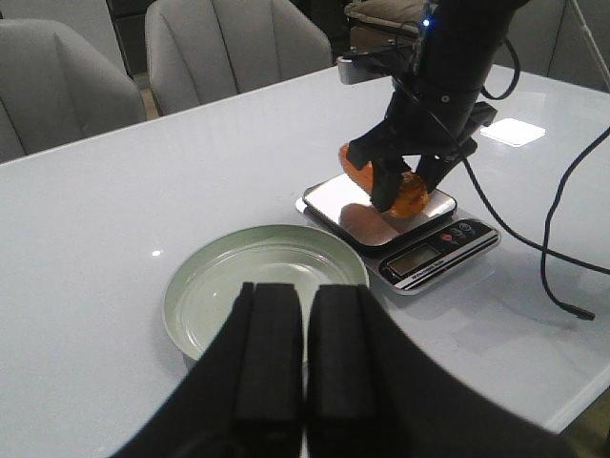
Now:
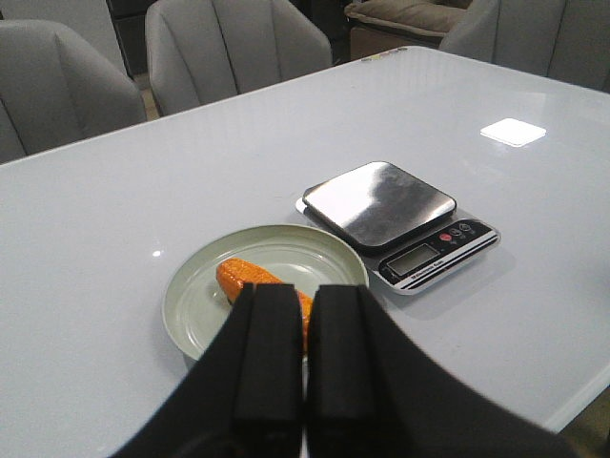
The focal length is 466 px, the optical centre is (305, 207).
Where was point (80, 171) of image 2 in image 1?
[79, 170]
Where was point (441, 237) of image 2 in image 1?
[442, 237]
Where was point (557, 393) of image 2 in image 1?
[557, 394]
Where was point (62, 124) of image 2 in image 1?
[61, 123]
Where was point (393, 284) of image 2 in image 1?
[393, 284]
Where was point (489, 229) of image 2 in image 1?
[489, 229]
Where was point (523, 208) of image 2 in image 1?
[523, 208]
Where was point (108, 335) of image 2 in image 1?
[107, 335]
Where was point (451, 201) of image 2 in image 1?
[451, 201]
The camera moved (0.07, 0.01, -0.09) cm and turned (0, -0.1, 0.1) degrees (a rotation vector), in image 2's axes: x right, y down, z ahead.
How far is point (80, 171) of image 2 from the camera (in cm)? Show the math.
Match in image 1: (79, 170)
Lens distortion: small
Without the rotation = (79, 170) rotated by (0, 0.1, -0.1) degrees = (80, 170)
Shift in y = 170 - 171 = -1 px, too small to triangulate
Estimated depth ≈ 74.1 cm
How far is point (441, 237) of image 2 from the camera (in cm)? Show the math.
Match in image 1: (442, 237)
Lens distortion: small
Without the rotation = (442, 237) rotated by (0, 0.1, -0.1) degrees = (443, 237)
Shift in x = 443 - 441 = 2 px, too small to triangulate
Estimated depth ≈ 49.9 cm
